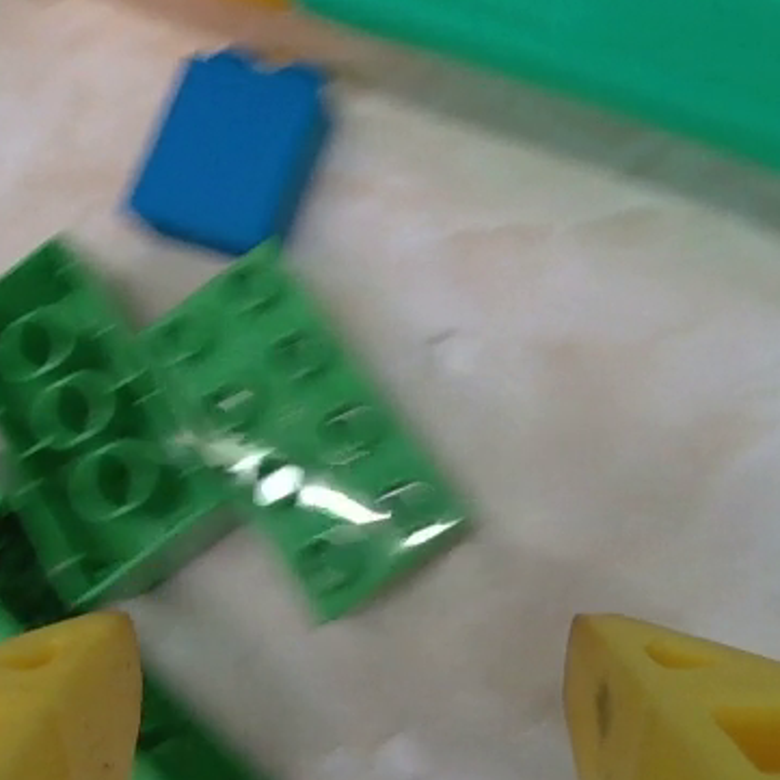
[request] is there a lone blue brick here
[reply] yes
[request] Where along the depth axis is the can, counting from the camera? Tell me briefly.
[reply] I don't see the can anywhere in the frame.
